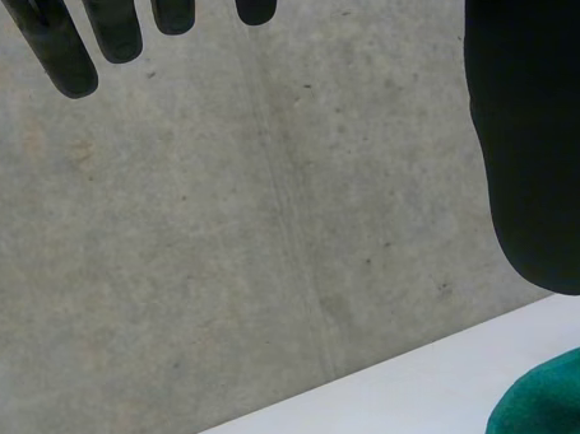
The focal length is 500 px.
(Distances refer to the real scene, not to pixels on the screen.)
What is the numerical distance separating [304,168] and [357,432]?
0.35 meters

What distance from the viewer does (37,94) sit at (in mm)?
618

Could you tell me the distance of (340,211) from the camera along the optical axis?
0.74m

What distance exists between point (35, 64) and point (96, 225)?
220 millimetres

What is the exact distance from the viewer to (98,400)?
25.83 inches

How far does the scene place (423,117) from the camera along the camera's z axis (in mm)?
772

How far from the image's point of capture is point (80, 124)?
2.083ft

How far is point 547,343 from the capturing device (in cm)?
70.1

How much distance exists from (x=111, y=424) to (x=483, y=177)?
660mm

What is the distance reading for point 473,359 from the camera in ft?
2.31

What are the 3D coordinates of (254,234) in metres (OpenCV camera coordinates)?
(-0.051, 0.025, 0.706)

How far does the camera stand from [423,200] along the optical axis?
77.7cm

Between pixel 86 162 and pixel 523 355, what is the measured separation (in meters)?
0.63

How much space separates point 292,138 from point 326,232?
146 mm

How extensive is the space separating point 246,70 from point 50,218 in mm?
329

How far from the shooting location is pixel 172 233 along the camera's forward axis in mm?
674

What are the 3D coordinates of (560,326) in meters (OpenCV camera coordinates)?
(0.388, 0.158, 0.735)

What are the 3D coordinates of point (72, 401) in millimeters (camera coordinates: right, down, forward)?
(-286, 243, 647)
